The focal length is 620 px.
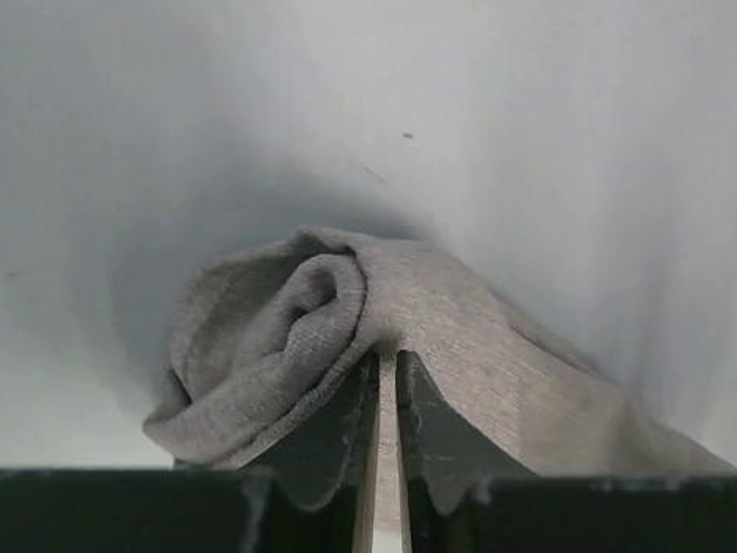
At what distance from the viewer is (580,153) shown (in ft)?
0.658

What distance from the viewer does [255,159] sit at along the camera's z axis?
5.95 inches

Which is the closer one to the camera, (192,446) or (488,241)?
(192,446)

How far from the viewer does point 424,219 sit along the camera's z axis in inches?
7.14

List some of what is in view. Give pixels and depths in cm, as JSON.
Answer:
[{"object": "cloth", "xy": [276, 328], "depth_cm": 14.4}]

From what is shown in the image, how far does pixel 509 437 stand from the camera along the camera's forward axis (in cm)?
19.6

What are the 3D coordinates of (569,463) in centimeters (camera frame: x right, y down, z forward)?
(8.1, 7.6, 24.3)

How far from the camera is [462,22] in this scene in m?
0.163

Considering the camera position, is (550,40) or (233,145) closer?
(233,145)

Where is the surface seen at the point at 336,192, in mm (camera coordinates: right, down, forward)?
(-8, -22, 165)

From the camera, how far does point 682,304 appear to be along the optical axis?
0.265 meters

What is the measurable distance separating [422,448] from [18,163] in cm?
10.1

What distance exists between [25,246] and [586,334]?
193mm

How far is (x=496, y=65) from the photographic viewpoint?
0.568 feet

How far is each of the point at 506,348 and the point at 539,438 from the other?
69mm

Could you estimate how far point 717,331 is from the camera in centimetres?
28.8

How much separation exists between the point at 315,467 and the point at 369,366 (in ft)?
0.180

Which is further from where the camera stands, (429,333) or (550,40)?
(550,40)
